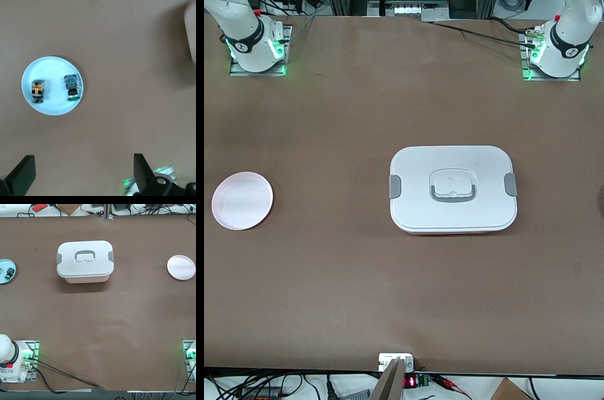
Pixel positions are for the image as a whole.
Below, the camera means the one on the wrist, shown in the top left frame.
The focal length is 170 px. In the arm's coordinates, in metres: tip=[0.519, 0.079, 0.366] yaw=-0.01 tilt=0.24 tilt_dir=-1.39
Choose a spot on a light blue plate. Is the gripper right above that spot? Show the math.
Light blue plate: pixel (51, 66)
Spot straight below the gripper: (86, 75)
Offset right in the picture ~ -0.104 m
Offset up in the picture ~ 0.030 m
Picture right, in the arm's axes = (cos(yaw), sin(yaw)) = (cos(-0.01), sin(-0.01)) = (1.000, -0.010)
Picture up, in the arm's axes = (-sin(yaw), cos(yaw)) = (0.010, 1.000)
Move = offset right * picture right + offset up * picture up = -0.104 * (1.000, -0.010) + 0.030 * (0.010, 1.000) = (-0.104, 0.031) m
Goal = tip + move = (0.519, 0.079) + (-0.104, 0.031) = (0.415, 0.110) m
Length of the move = sqrt((-0.104)**2 + 0.031**2) = 0.109 m
Lined up (within 0.02 m)? 0.109 >= 0.02, so no
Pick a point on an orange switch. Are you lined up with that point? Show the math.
Orange switch: pixel (37, 91)
Spot straight below the gripper: (86, 75)
Offset right in the picture ~ -0.146 m
Offset up in the picture ~ -0.035 m
Picture right, in the arm's axes = (cos(yaw), sin(yaw)) = (cos(-0.01), sin(-0.01)) = (1.000, -0.010)
Picture up, in the arm's axes = (-sin(yaw), cos(yaw)) = (0.010, 1.000)
Move = offset right * picture right + offset up * picture up = -0.146 * (1.000, -0.010) + (-0.035) * (0.010, 1.000) = (-0.146, -0.034) m
Goal = tip + move = (0.519, 0.079) + (-0.146, -0.034) = (0.373, 0.045) m
Length of the move = sqrt((-0.146)**2 + (-0.034)**2) = 0.150 m
Lined up (within 0.02 m)? 0.150 >= 0.02, so no
